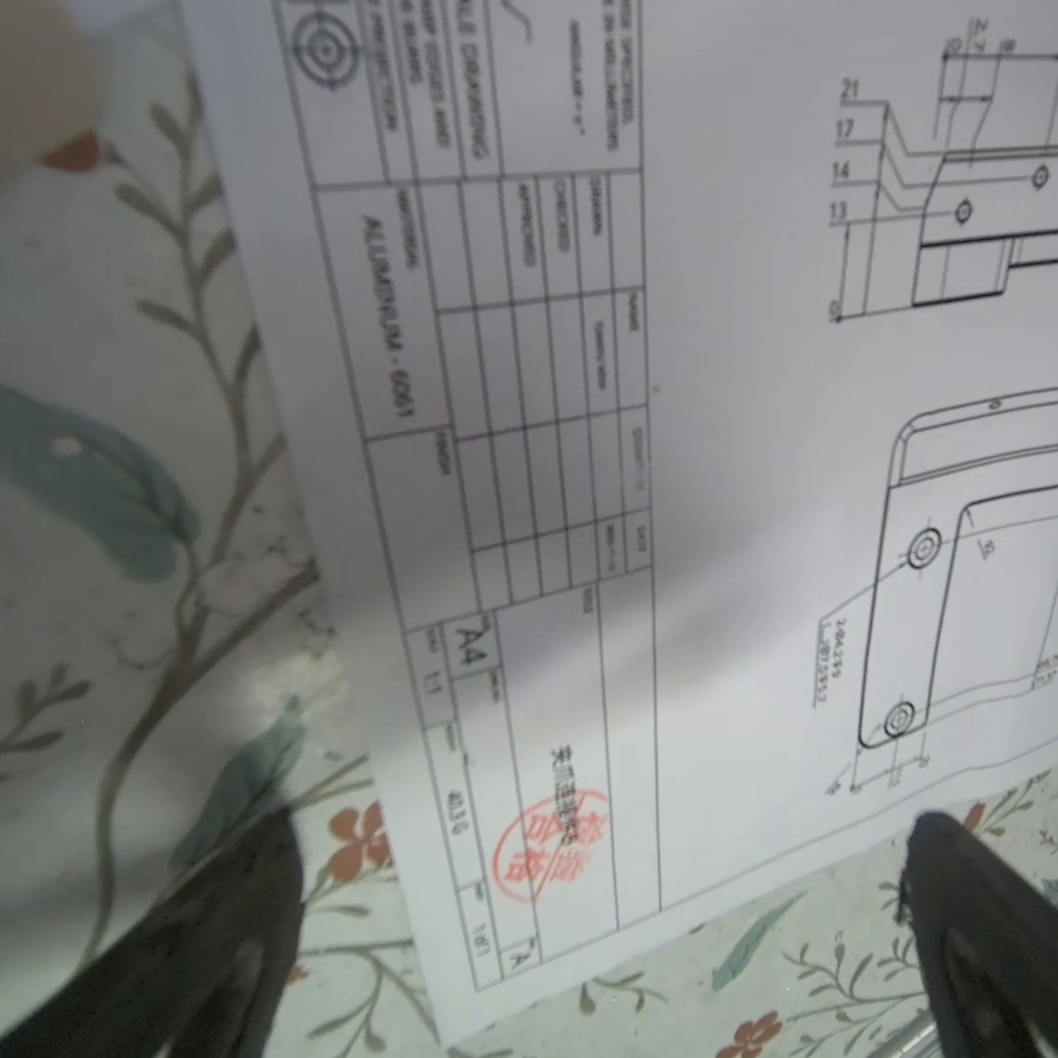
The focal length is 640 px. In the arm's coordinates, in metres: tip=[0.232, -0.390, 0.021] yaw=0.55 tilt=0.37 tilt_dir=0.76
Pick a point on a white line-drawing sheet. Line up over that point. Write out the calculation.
White line-drawing sheet: at (777, 255)
Where the gripper would land: (565, 756)
Offset right in the picture ≈ 0.033 m
Offset up in the picture ≈ 0.076 m
Picture right, in the arm's axes = (cos(yaw), sin(yaw)) = (cos(0.55), sin(0.55)) = (0.853, 0.523)
Picture up, in the arm's axes = (-sin(yaw), cos(yaw)) = (-0.523, 0.853)
Move = offset right × picture right + offset up × picture up = 0.033 × (0.853, 0.523) + 0.076 × (-0.523, 0.853) = (-0.012, 0.082) m
New position = tip + move = (0.232, -0.390) + (-0.012, 0.082) = (0.220, -0.308) m
Distance to move = √((-0.012)² + 0.082²) = 0.083 m
Lined up before moving (within 0.02 m)? 0.083 ≥ 0.02, so no
